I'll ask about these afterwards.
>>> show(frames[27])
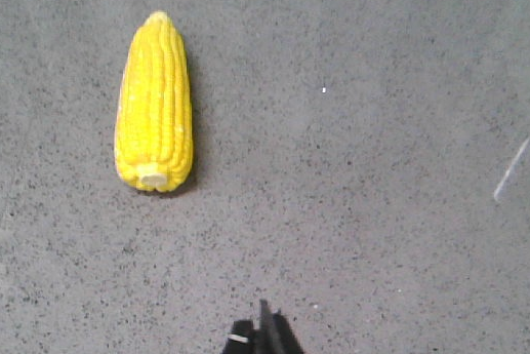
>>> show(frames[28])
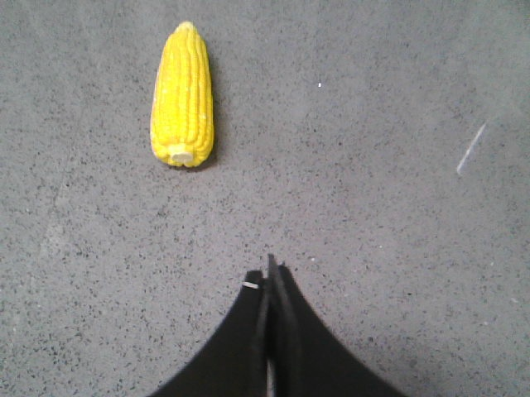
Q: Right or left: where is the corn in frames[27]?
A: left
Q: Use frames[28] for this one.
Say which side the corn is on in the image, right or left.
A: left
